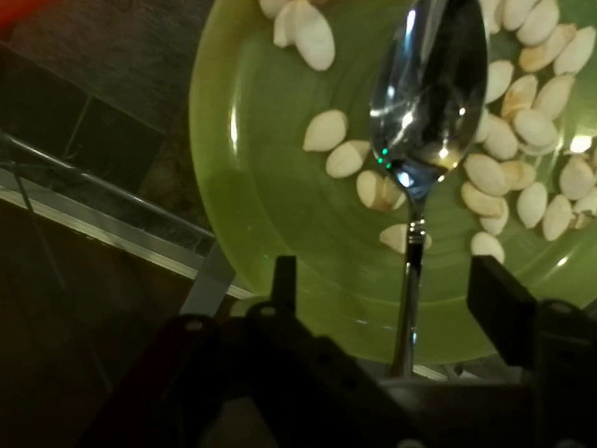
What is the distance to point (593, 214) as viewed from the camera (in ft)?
0.642

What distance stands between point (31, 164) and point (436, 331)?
3.041 ft

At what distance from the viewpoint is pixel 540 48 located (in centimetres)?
17.1

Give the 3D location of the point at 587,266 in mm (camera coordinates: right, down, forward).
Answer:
(127, 18, 199)

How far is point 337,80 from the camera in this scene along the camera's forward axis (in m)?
0.172

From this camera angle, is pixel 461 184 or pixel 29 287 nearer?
pixel 461 184

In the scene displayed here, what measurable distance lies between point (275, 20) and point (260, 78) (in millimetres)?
20

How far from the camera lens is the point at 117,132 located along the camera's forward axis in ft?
2.951

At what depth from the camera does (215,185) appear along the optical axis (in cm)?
16.7

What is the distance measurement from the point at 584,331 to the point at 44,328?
645mm

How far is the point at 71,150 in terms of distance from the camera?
897 millimetres

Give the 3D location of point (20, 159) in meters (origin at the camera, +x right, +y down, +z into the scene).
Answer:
(-0.544, -0.126, 0.901)

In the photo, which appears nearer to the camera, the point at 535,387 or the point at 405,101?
the point at 535,387

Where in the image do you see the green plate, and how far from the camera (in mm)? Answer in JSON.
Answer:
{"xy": [269, 209], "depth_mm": 187}

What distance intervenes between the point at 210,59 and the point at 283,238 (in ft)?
0.249

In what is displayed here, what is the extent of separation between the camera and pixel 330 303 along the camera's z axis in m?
0.199

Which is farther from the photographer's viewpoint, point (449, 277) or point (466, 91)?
point (449, 277)

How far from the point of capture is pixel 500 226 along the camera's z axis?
19.4 centimetres
